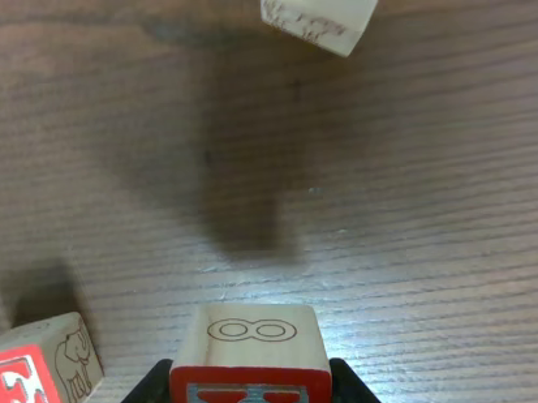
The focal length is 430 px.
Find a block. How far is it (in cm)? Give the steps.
Position in the image: (249, 372)
Edges: (171, 386), (330, 386)
Span in the image = 330 - 171 = 159 px
Real span ≈ 2.7 cm
Distance from the camera = focal length × real span / span in the image = 430 × 2.7 / 159 = 7.3 cm
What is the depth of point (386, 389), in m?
0.156
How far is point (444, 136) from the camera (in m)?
0.140
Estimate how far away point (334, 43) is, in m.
0.128
